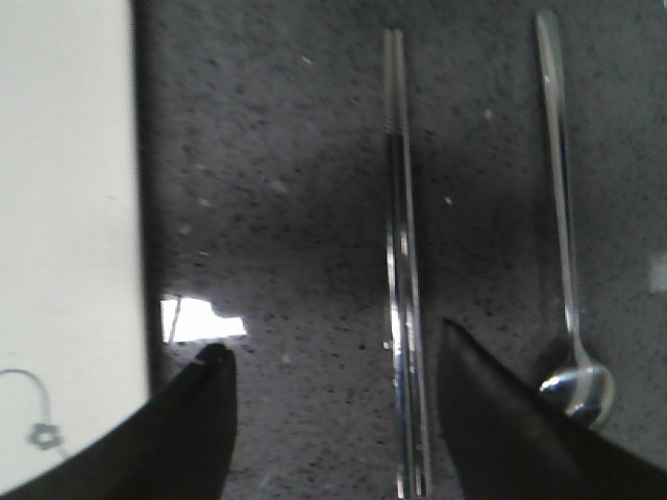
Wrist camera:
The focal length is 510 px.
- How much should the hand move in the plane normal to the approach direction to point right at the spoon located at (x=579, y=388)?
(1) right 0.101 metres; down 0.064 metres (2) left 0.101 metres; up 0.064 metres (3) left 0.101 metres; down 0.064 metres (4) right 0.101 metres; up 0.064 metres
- (1)
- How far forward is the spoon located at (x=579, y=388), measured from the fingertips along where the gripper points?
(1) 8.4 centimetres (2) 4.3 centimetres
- (1)
